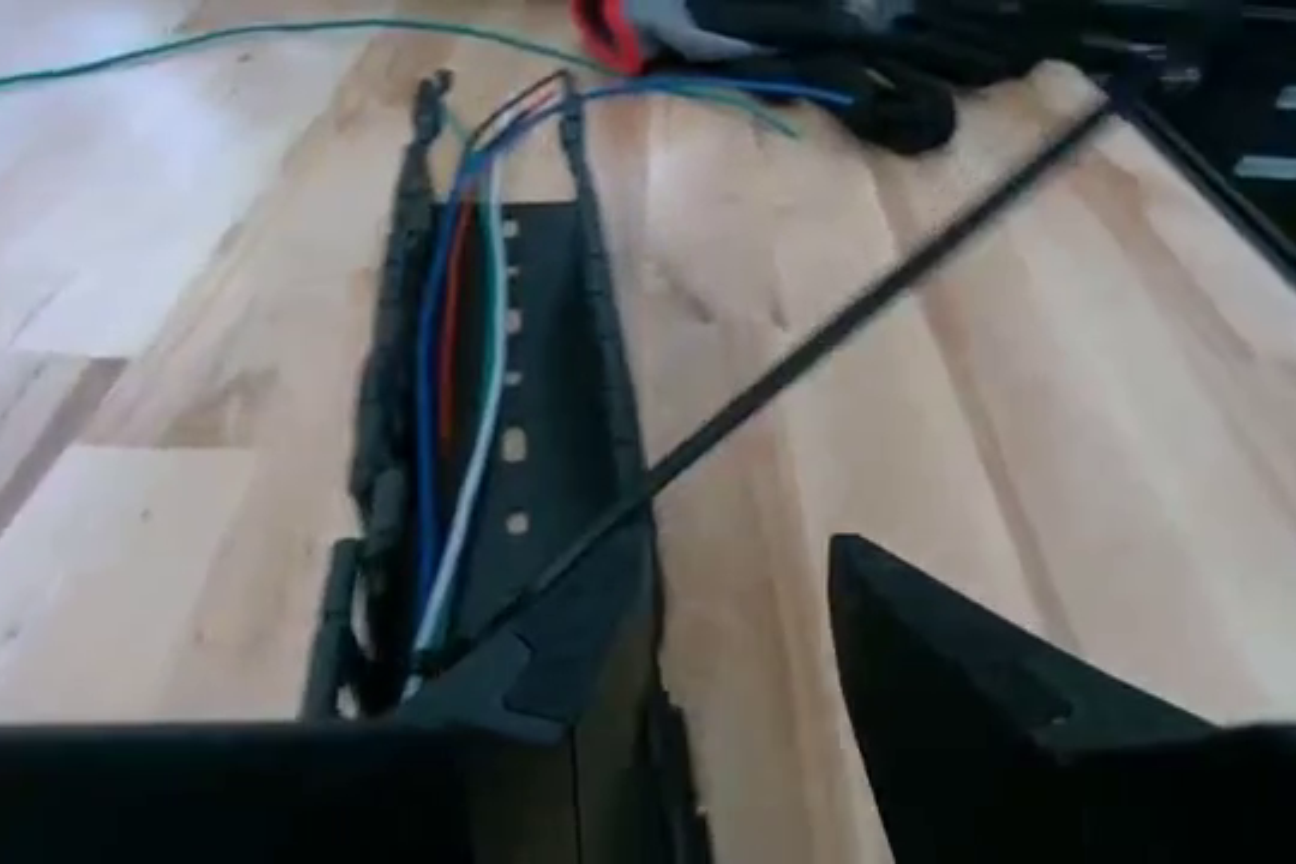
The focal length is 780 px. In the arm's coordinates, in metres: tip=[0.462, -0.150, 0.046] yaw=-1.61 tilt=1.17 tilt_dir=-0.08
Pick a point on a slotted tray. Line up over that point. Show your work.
Slotted tray: at (584, 313)
Spot straight below the gripper: (709, 728)
Gap right in the image: about -0.033 m
Gap up in the image: about 0.115 m
Image right, in the arm's axes = (cos(yaw), sin(yaw)) = (cos(-1.61), sin(-1.61)) = (-0.039, -0.999)
Image up, in the arm's axes = (-sin(yaw), cos(yaw)) = (0.999, -0.039)
Move = gap right * image right + gap up * image up = -0.033 * (-0.039, -0.999) + 0.115 * (0.999, -0.039) = (0.116, 0.028) m
Target = tip + move = (0.462, -0.150) + (0.116, 0.028) = (0.578, -0.122) m
Length of the move = sqrt(0.116^2 + 0.028^2) = 0.119 m
Lined up already (within 0.02 m)? 0.119 >= 0.02, so no
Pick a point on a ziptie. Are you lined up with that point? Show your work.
Ziptie: at (860, 313)
Spot straight below the gripper: (709, 728)
Gap right in the image: about 0.049 m
Gap up in the image: about 0.128 m
Image right, in the arm's axes = (cos(yaw), sin(yaw)) = (cos(-1.61), sin(-1.61)) = (-0.039, -0.999)
Image up, in the arm's axes = (-sin(yaw), cos(yaw)) = (0.999, -0.039)
Move = gap right * image right + gap up * image up = 0.049 * (-0.039, -0.999) + 0.128 * (0.999, -0.039) = (0.126, -0.054) m
Target = tip + move = (0.462, -0.150) + (0.126, -0.054) = (0.588, -0.204) m
Length of the move = sqrt(0.126^2 + (-0.054)^2) = 0.137 m
Lined up (within 0.02 m)? 0.137 >= 0.02, so no
